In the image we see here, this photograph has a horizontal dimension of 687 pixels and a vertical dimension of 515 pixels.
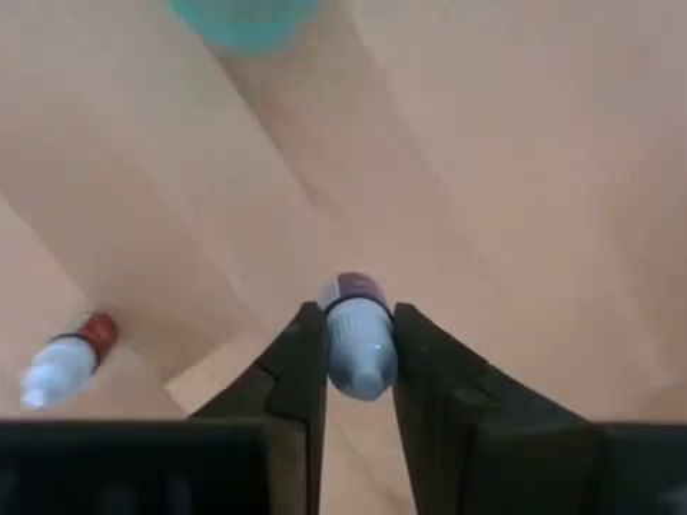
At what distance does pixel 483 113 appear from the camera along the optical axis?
181mm

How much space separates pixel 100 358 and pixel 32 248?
51 mm

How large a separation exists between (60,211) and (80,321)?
44 millimetres

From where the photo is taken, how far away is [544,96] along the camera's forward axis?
0.600ft

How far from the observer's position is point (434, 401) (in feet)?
0.239

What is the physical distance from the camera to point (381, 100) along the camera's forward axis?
17.3 cm

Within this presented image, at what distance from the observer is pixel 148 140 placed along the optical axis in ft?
0.535

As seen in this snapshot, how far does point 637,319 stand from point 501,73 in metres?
0.128

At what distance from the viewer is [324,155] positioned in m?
0.175

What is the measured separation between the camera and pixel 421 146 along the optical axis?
0.590 ft

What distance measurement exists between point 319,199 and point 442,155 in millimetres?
51

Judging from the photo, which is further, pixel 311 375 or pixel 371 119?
pixel 371 119

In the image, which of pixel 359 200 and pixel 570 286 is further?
pixel 570 286

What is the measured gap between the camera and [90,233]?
0.550 feet

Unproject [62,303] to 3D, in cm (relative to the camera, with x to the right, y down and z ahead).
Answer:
(-10.9, 1.8, 17.2)

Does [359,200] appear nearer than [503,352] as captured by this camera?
Yes

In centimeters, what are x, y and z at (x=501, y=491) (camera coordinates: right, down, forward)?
(1.8, 2.6, 5.3)
